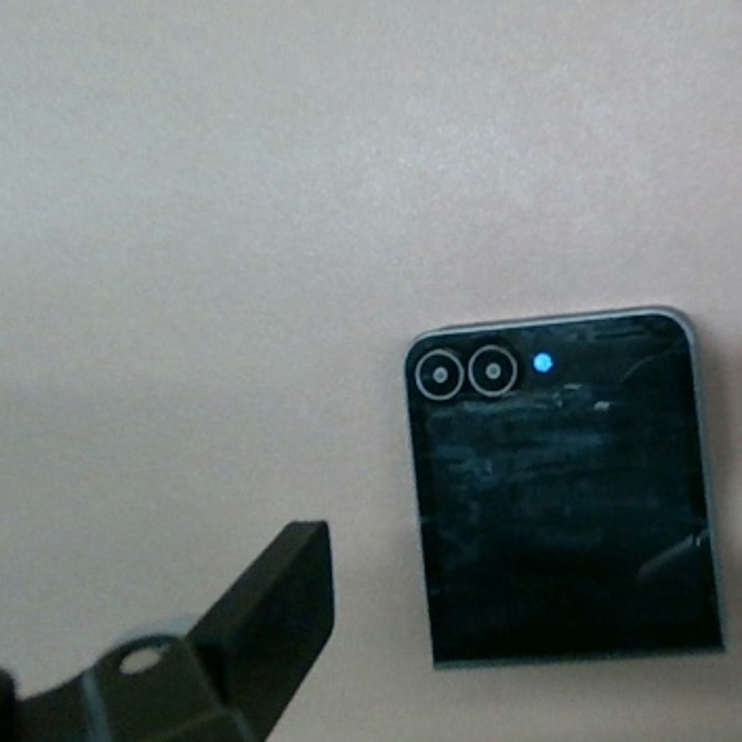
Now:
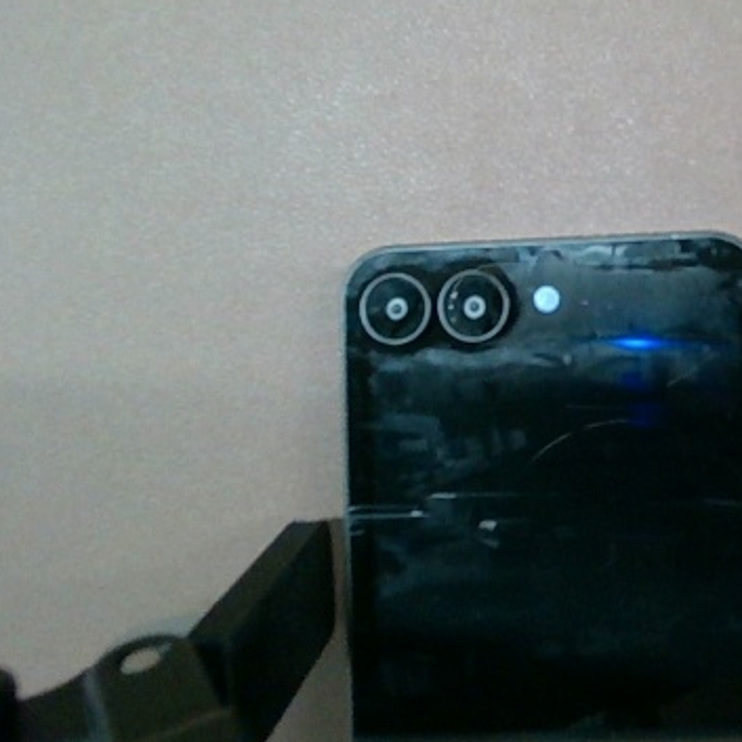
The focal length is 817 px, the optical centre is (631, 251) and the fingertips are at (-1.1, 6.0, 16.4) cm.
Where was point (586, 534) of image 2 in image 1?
[580, 523]
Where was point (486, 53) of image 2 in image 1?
[489, 178]
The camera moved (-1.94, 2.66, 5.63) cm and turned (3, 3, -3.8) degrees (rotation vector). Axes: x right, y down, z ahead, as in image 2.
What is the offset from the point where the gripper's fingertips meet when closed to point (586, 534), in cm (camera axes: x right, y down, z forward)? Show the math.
In image 1: (580, 523)
Lens distortion: small
Corrected for the turn = (580, 523) rotated by (-3, -3, 3.8) degrees = (516, 567)
Parallax in x = 516 - 586 = -70 px
Pixels from centre = 516 - 631 = -115 px
Depth = (focal length * move right - pixels from centre * move ahead) / parallax = (817 * (-1.94) - (-115) * 5.63) / (-70) = (-1584.98 - (-647.45)) / (-70) = -937.53 / (-70) = 13.4 cm
Right of the camera = (x - centre x) * depth / focal length = (586 - 631) * 13.4 / 817 = -0.7 cm
Down from the camera = (y - centre y) * depth / focal length = (534 - 251) * 13.4 / 817 = 4.6 cm
From the fingertips = (right, down, depth) - fingertips = (-0.7, 4.6, 13.4) - (-1.1, 6.0, 16.4) = (0.4, -1.4, -3.0) cm
Would closing now pinch that exact spot? maybe
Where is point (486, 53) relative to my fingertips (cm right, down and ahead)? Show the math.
In image 1: (489, 178)
Lens distortion: small
Corrected for the turn = (489, 178) rotated by (-3, -3, 3.8) degrees = (449, 210)
Parallax in y = 210 - 53 = 157 px
Pixels from centre = 210 - 251 = -41 px
Depth = (focal length * move down - pixels from centre * move ahead) / parallax = (817 * 2.66 - (-41) * 5.63) / 157 = (2173.22 - (-230.83)) / 157 = 2404.05 / 157 = 15.3 cm
Right of the camera = (x - centre x) * depth / focal length = (486 - 631) * 15.3 / 817 = -2.7 cm
Down from the camera = (y - centre y) * depth / focal length = (53 - 251) * 15.3 / 817 = -3.7 cm
From the fingertips = (right, down, depth) - fingertips = (-2.7, -3.7, 15.3) - (-1.1, 6.0, 16.4) = (-1.6, -9.7, -1.1) cm
Would closing now pinch that exact spot? no
